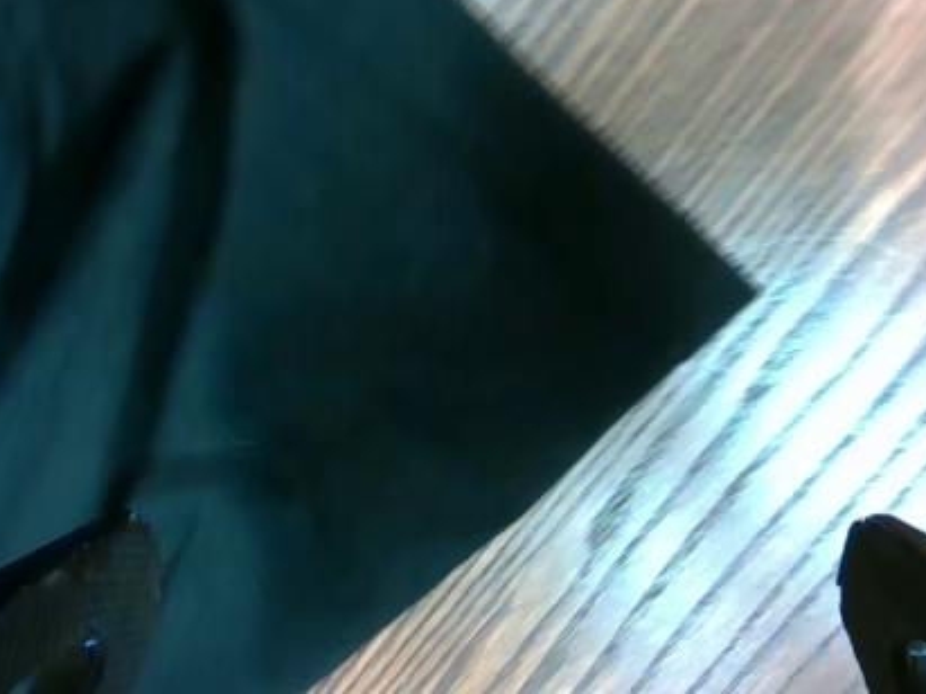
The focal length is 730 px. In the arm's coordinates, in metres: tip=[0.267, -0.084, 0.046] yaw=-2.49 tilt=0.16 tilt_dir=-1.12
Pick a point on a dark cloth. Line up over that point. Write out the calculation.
Dark cloth: at (206, 217)
Going straight down, the gripper lands at: (490, 381)
Offset right in the image ≈ -0.055 m
Offset up in the image ≈ 0.033 m
Image right, in the arm's axes = (cos(yaw), sin(yaw)) = (cos(-2.49), sin(-2.49)) = (-0.795, -0.606)
Image up, in the arm's axes = (-sin(yaw), cos(yaw)) = (0.606, -0.795)
Move = offset right × image right + offset up × image up = -0.055 × (-0.795, -0.606) + 0.033 × (0.606, -0.795) = (0.064, 0.007) m
New position = tip + move = (0.267, -0.084) + (0.064, 0.007) = (0.331, -0.077) m
Distance to move = √(0.064² + 0.007²) = 0.064 m
Lined up to begin with (within 0.02 m)? 0.064 ≥ 0.02, so no
